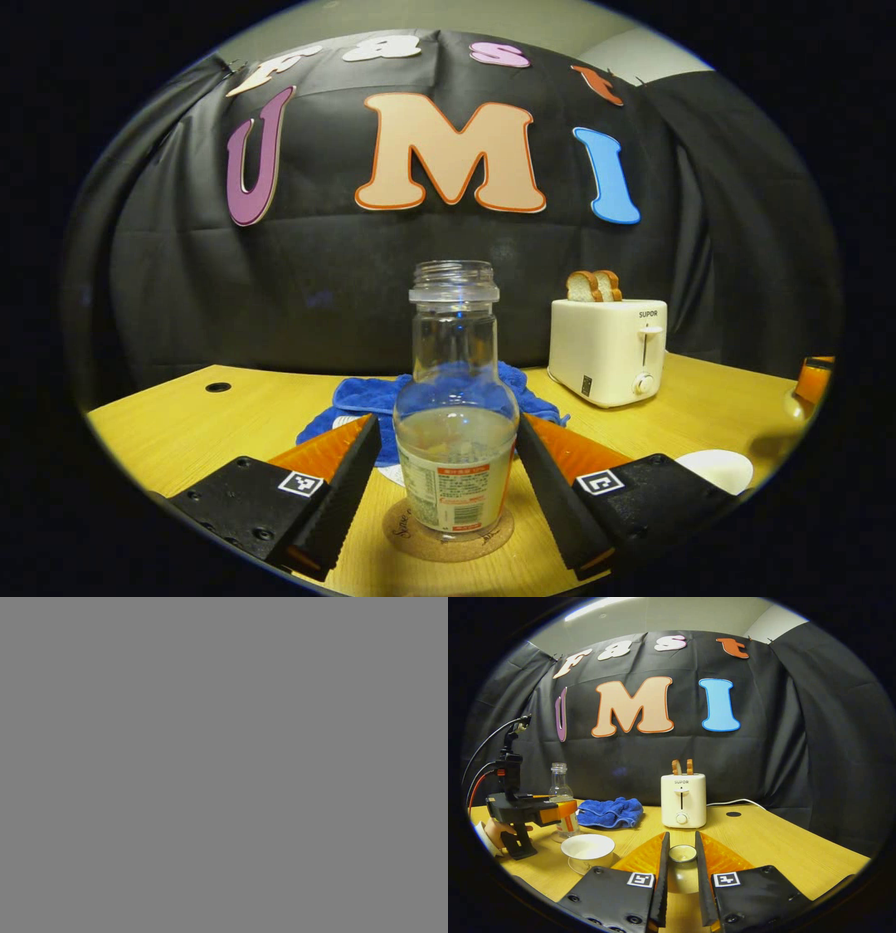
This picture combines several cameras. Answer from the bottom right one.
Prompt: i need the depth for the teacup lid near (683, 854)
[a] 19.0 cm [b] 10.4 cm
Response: b

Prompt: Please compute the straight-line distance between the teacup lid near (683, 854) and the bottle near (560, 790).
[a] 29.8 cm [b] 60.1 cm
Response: a

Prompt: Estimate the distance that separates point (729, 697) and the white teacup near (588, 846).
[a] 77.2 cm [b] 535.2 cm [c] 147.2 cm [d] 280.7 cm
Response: a

